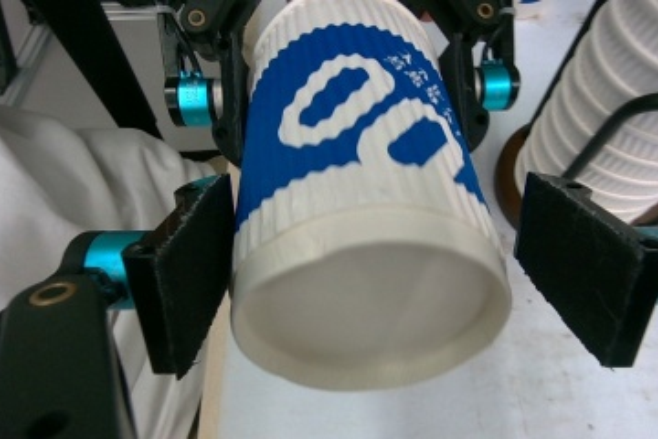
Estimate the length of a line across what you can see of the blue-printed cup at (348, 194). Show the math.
Physical span ≈ 5.8 cm
Edge pixels: (240, 194), (481, 194)
Span in pixels = 481 − 240 = 241 px
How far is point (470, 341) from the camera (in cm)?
10.3
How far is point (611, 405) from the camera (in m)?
0.21
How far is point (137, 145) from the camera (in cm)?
36.9
